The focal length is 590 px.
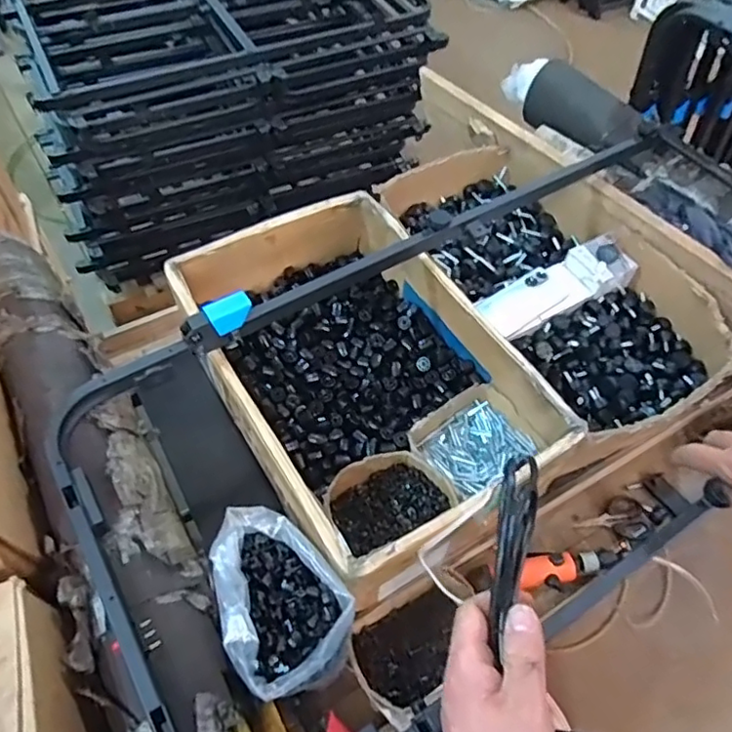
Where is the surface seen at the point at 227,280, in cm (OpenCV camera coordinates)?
(-21.5, -13.3, 92.1)

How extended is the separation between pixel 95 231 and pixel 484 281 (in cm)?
114.7

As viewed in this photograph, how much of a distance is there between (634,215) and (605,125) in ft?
0.782

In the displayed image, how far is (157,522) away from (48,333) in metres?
0.308

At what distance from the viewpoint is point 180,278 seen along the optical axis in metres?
0.826

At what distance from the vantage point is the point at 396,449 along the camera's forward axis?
0.814m

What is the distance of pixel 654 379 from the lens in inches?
35.94

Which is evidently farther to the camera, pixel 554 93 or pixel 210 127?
pixel 210 127

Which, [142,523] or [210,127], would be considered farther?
[210,127]

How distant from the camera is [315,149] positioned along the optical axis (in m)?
2.292

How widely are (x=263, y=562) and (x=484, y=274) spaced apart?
0.635 m

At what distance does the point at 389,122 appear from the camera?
1.945m

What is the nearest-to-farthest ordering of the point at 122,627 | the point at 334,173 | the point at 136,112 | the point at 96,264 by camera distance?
the point at 122,627
the point at 136,112
the point at 96,264
the point at 334,173

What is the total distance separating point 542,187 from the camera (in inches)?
41.72

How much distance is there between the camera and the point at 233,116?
155.5 centimetres

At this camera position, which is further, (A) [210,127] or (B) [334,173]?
(B) [334,173]

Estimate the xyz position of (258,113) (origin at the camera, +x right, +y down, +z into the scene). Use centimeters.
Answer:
(-28.5, -66.6, 156.4)

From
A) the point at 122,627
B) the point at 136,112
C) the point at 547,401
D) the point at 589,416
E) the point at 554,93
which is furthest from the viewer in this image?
the point at 136,112

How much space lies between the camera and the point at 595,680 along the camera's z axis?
1.324 meters

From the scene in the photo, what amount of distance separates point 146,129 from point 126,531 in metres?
1.187

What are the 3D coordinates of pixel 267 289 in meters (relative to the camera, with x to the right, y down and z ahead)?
(-0.161, -0.126, 0.972)

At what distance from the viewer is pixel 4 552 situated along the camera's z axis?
55.9 centimetres

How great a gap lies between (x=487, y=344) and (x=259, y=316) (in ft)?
1.145
